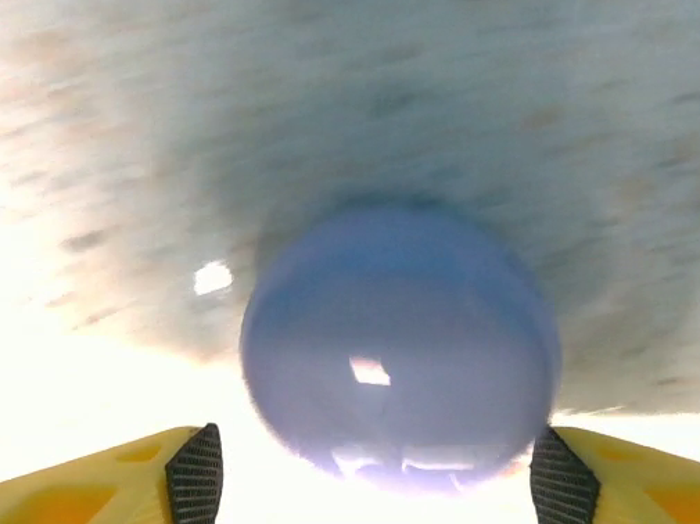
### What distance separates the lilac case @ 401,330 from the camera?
8.1 cm.

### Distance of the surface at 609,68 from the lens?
7.1 cm.

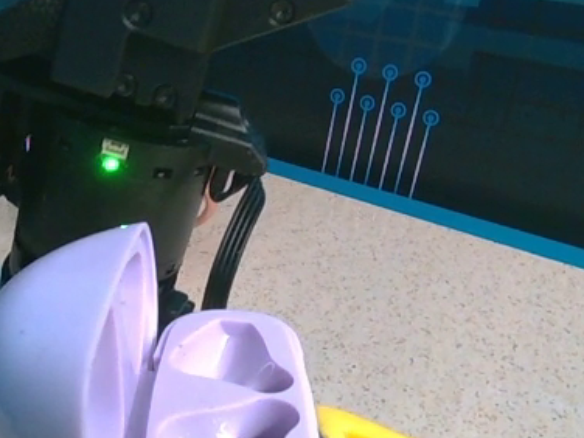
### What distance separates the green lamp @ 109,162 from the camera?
15.8 cm.

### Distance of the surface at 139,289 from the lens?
8.2 cm.

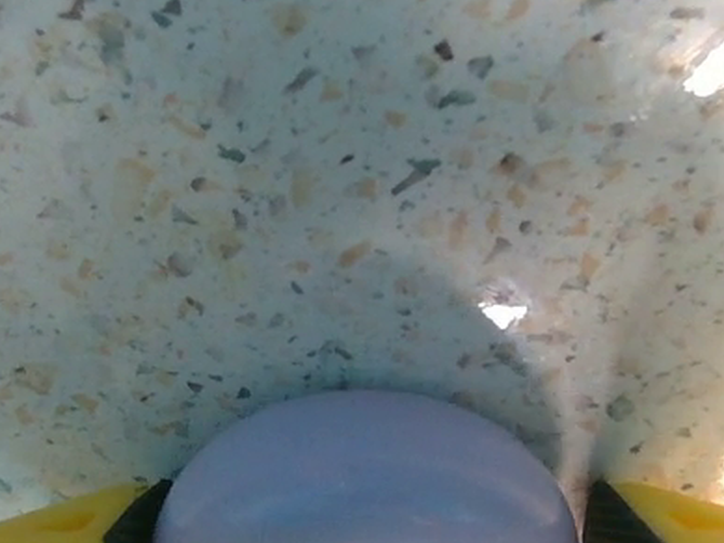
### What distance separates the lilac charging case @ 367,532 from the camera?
7.3 cm.

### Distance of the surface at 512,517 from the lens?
7.6 cm.

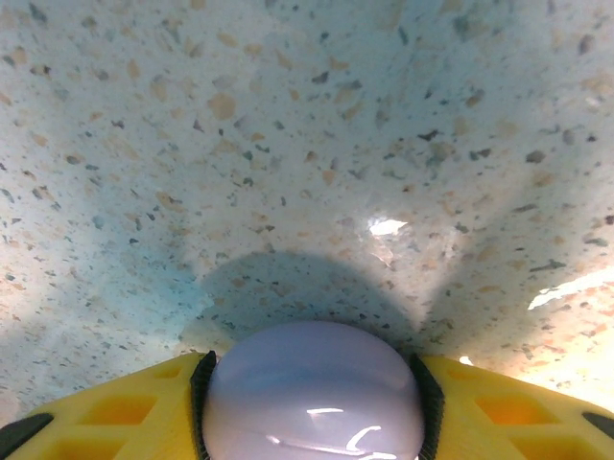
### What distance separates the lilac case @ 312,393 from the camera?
7.2 cm.

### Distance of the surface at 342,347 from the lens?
7.6 cm.

